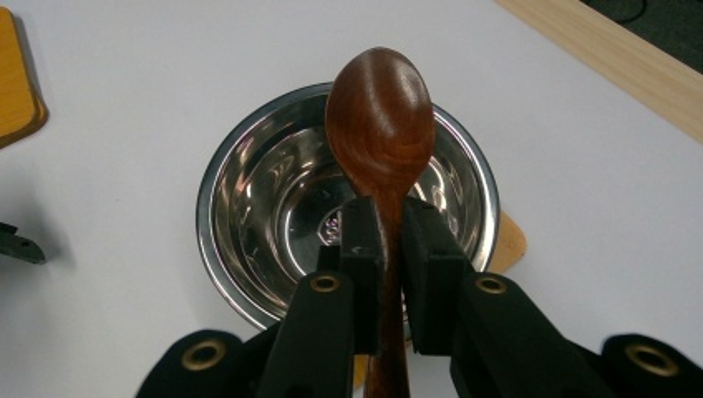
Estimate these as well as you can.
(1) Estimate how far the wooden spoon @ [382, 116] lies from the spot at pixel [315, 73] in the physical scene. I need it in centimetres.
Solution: about 16.2 centimetres
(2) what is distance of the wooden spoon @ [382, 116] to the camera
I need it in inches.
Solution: about 4.9 inches
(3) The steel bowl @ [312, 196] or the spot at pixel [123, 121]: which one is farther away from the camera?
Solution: the spot at pixel [123, 121]
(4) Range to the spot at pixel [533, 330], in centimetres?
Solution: about 5.7 centimetres
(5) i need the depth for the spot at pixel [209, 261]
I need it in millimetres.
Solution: about 152 millimetres
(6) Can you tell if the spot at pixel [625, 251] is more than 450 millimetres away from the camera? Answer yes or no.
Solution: no
